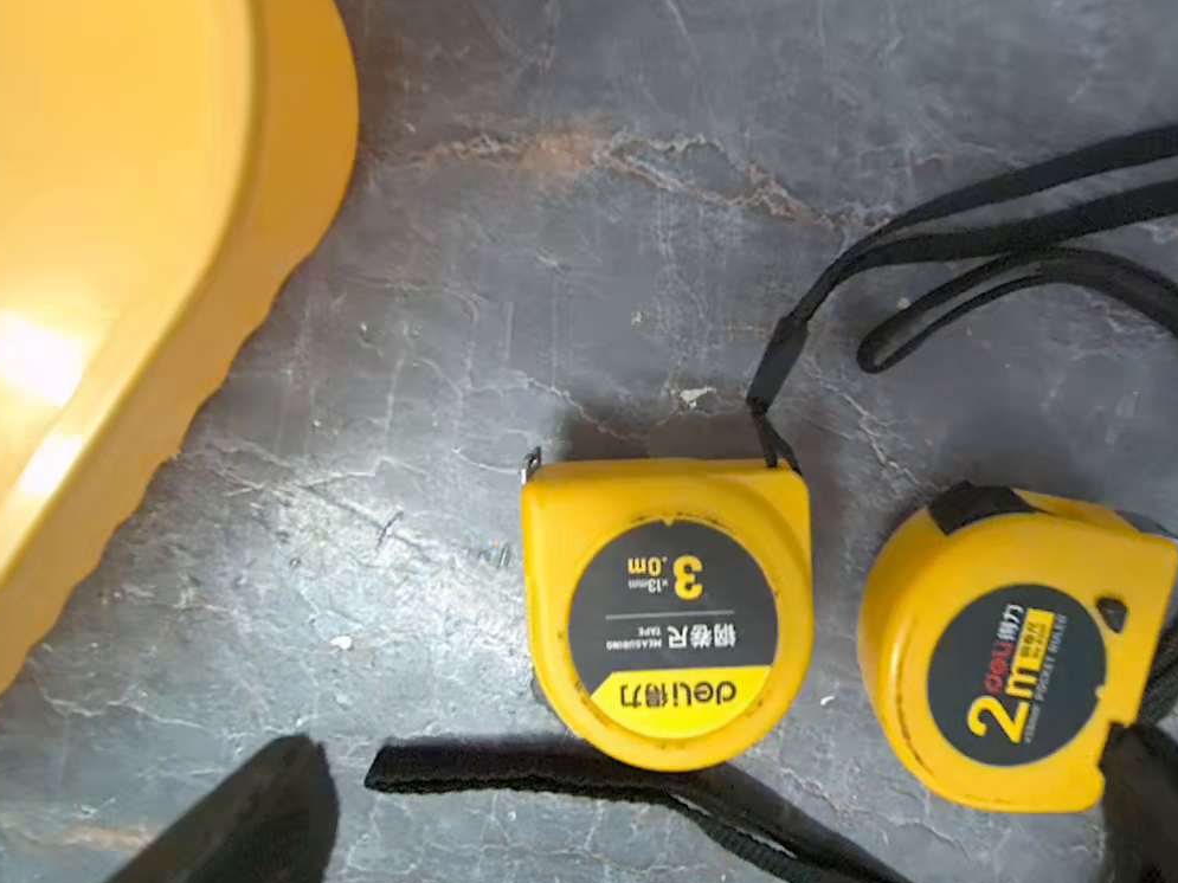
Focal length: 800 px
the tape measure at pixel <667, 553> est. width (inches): 2.1
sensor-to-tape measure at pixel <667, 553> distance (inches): 5.7
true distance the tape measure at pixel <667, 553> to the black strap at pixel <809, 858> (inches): 3.5
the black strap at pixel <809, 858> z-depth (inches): 7.3
